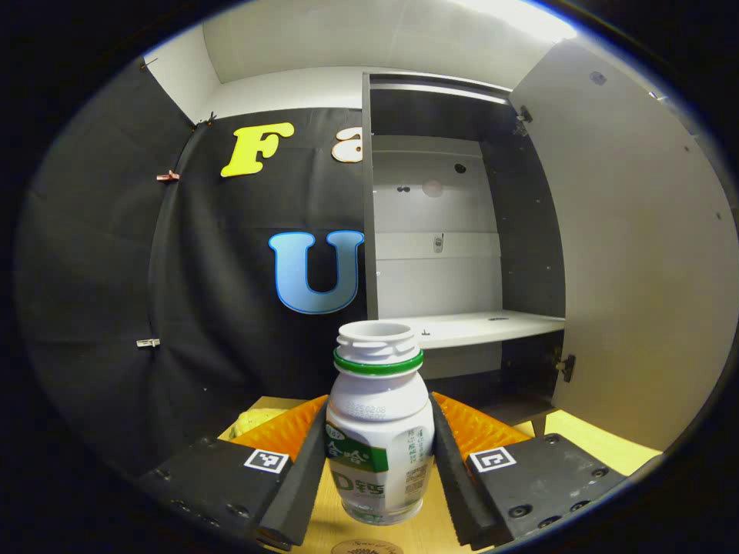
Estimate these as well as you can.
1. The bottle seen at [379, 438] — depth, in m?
0.079
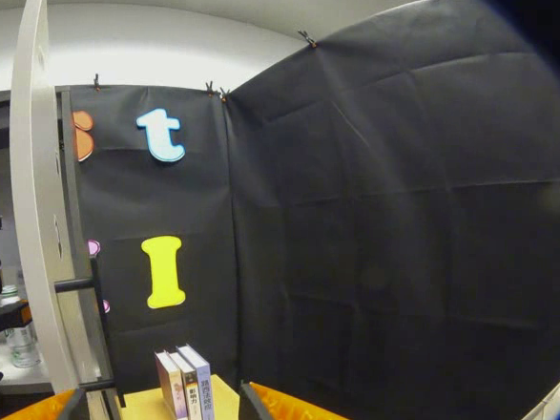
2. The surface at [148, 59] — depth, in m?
1.367
